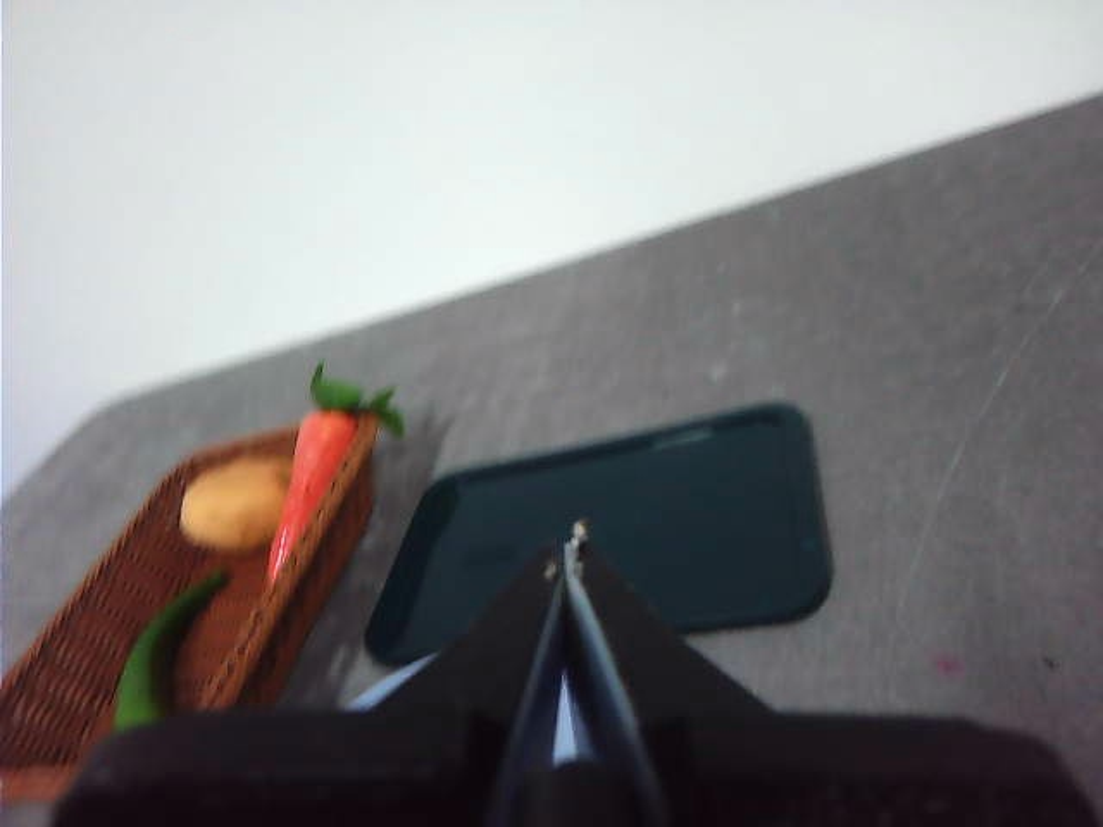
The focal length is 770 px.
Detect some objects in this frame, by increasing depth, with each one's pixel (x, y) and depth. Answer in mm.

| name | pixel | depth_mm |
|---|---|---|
| dark green tray | [717, 521] | 429 |
| green chili pepper | [143, 696] | 458 |
| brown basket | [57, 700] | 492 |
| yellow potato | [235, 507] | 525 |
| red carrot | [324, 436] | 526 |

